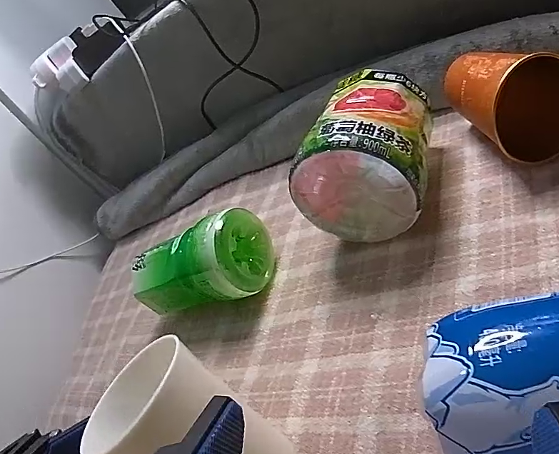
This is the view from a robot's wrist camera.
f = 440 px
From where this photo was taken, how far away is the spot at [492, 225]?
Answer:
23.7 cm
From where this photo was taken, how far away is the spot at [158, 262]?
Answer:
34.0 cm
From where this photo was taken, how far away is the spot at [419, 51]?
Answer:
32.5 cm
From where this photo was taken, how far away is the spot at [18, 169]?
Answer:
57.0 cm
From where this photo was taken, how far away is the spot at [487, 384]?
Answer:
11.7 cm
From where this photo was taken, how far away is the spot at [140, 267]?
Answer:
35.7 cm
